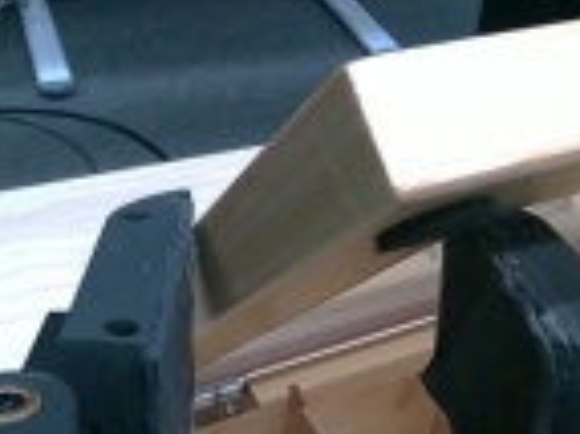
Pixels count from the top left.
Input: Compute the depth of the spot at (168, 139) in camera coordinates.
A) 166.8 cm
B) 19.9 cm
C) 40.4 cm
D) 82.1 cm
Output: A)
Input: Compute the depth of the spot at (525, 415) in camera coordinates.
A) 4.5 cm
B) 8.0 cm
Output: B)
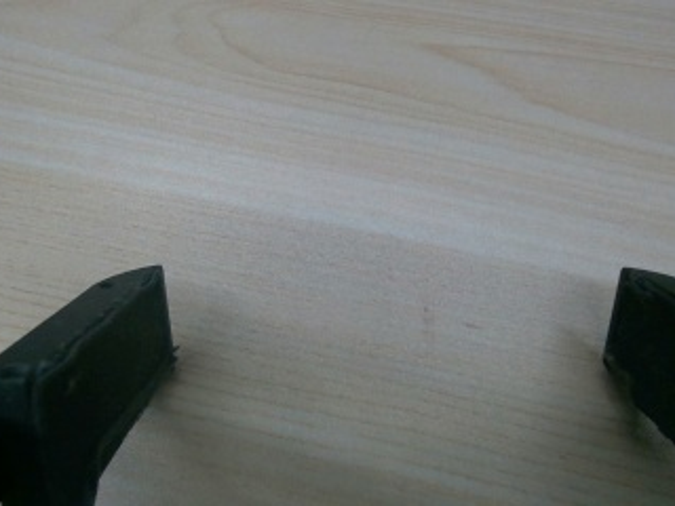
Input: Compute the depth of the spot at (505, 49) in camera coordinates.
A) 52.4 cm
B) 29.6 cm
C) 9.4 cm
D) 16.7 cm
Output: D)
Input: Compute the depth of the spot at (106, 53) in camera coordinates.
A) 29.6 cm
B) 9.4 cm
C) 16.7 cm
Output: C)
